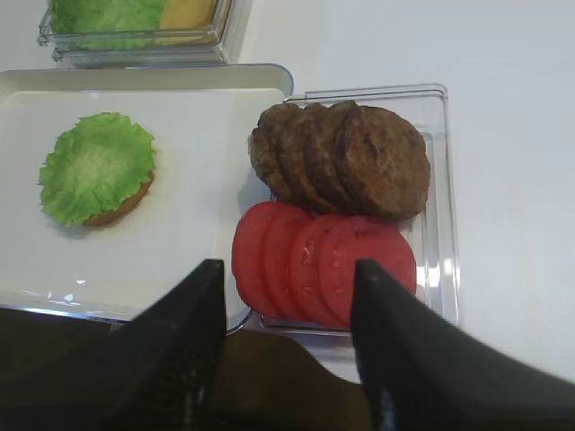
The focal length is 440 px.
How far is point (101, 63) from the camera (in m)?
0.47
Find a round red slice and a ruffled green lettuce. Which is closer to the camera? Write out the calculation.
Round red slice: at (304, 255), depth ≈ 30.9 cm
Ruffled green lettuce: at (101, 162), depth ≈ 41.8 cm
Depths: 30.9 < 41.8
Closer: round red slice
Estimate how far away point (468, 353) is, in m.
0.07
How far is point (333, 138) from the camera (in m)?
0.33
